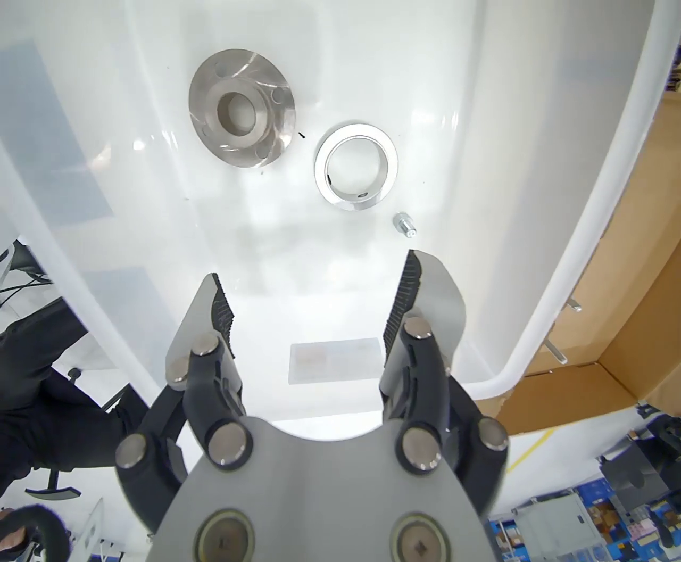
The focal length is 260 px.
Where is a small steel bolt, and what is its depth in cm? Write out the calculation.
Location: (404, 224)
Opposite edges: (397, 213), (412, 236)
Apparent span = √((412 - 397)² + (236 - 213)²) = 27 px
Physical span ≈ 2.0 cm
Distance from the camera = focal length × physical span / apparent span = 260 × 2.0 / 27 = 19.3 cm
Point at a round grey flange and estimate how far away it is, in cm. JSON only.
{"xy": [242, 114], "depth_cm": 12.3}
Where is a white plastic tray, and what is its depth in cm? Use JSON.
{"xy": [585, 240], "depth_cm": 8.6}
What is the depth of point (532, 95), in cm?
13.8
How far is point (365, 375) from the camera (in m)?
0.15
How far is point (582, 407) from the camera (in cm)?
26.7
